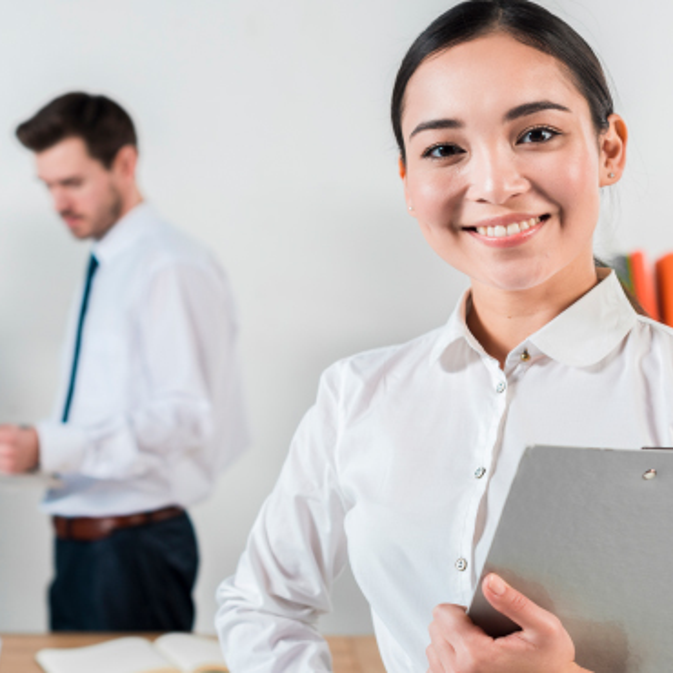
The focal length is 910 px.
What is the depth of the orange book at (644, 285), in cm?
237.5
